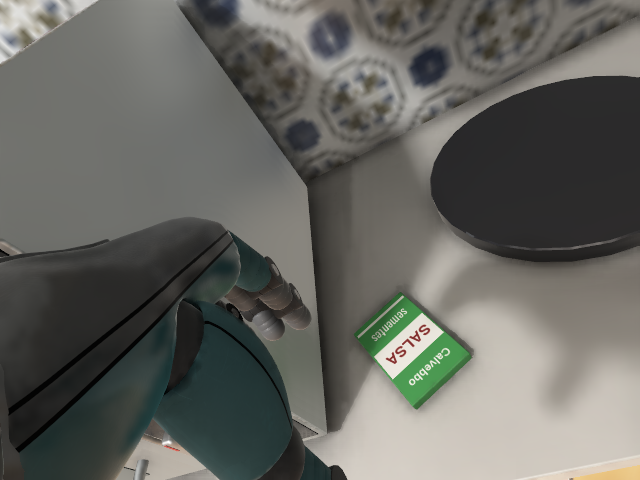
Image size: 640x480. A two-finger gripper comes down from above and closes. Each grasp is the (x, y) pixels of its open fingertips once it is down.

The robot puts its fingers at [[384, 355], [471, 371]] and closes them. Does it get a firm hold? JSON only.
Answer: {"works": false, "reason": "finger_hits_object"}

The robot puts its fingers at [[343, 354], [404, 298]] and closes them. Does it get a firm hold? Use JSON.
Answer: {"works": false, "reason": "off_balance"}

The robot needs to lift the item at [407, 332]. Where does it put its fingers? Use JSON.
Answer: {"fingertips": [[375, 376], [441, 315]]}

